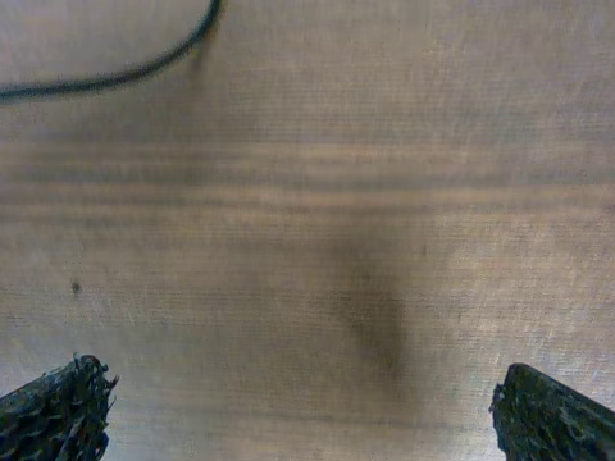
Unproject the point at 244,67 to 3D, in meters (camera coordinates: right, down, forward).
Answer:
(-0.028, -0.073, 0.184)

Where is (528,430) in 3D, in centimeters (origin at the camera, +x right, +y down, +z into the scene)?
(4.5, 4.1, 8.4)

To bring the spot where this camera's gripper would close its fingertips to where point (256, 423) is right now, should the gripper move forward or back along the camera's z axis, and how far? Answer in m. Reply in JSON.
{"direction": "forward", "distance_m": 0.043}

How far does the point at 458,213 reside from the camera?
0.496 feet

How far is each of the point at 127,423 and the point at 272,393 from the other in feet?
0.170

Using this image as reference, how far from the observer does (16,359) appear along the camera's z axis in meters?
0.155

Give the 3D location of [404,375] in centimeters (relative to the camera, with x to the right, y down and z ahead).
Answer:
(3.2, 4.8, 13.7)

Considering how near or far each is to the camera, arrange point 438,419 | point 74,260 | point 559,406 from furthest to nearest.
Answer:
point 74,260 > point 438,419 > point 559,406

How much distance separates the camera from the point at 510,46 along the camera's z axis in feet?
0.559

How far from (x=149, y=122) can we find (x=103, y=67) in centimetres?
4.2

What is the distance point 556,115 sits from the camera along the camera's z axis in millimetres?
158

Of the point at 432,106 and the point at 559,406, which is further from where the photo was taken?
the point at 432,106

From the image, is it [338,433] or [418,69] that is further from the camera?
[418,69]

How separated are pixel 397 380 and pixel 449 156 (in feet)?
0.277

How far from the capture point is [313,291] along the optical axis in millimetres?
149

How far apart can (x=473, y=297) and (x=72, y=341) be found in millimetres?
147

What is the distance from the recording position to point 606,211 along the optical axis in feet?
0.475

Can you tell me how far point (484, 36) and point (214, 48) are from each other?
4.65 inches

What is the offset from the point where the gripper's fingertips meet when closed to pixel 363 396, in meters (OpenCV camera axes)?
(0.019, 0.020, 0.042)

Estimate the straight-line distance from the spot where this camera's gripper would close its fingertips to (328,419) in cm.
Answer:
5.0

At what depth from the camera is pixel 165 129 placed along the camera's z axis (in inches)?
7.02

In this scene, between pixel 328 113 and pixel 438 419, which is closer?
pixel 438 419

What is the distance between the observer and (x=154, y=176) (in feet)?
0.564

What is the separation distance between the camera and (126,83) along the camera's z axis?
0.621 ft

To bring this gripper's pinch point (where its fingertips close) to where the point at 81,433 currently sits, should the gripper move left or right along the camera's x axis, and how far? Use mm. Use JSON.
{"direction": "left", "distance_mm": 46}

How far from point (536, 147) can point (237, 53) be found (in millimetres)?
131

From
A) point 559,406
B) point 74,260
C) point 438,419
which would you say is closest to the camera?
point 559,406
